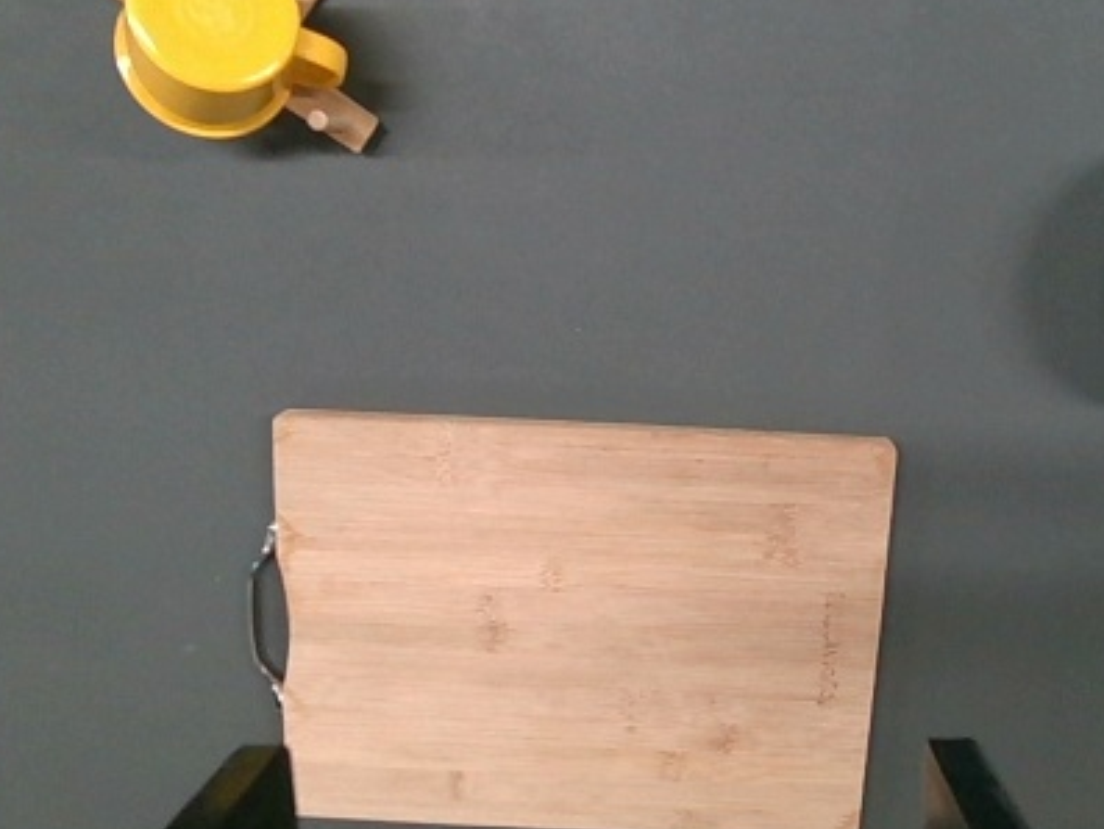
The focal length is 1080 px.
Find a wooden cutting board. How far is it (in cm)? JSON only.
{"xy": [565, 627], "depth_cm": 59.3}
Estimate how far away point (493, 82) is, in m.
0.542
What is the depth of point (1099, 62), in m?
0.541
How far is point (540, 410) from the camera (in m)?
0.578
